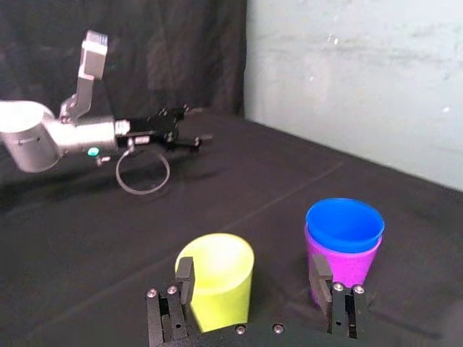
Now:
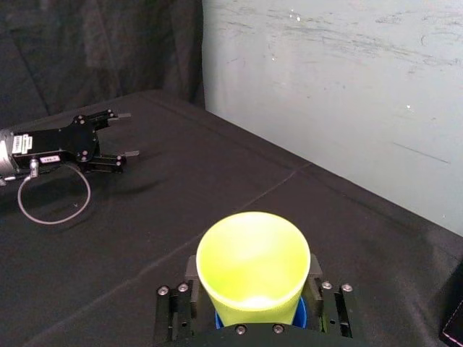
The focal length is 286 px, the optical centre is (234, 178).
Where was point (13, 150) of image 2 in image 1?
[116, 131]
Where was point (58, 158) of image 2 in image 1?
[148, 139]
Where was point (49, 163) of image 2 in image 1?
[140, 144]
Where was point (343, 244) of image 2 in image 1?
[397, 213]
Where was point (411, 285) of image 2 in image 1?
out of view
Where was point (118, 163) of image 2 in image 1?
[196, 144]
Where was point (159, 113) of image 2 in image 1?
[212, 124]
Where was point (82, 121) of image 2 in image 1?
[165, 113]
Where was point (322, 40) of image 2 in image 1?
[358, 57]
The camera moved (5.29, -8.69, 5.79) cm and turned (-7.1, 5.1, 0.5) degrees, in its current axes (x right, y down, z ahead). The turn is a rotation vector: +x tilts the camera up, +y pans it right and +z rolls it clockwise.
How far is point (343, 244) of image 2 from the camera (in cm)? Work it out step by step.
Same point in image 1: (397, 213)
Lens distortion: small
Without the rotation = (397, 213) rotated by (7.1, -5.1, -0.5) degrees = (364, 175)
Shift in y = 175 - 244 = -69 px
Pixels from centre = 175 - 178 = -3 px
Depth = (focal length * move down - pixels from centre * move ahead) / shift = (286 * (-8.69) - (-3) * 5.79) / (-69) = (-2485.34 - (-17.37)) / (-69) = -2467.97 / (-69) = 35.8 cm
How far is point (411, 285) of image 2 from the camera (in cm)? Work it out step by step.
Same point in image 1: out of view, so can't triangulate
Depth by eye ≈ 30.8 cm
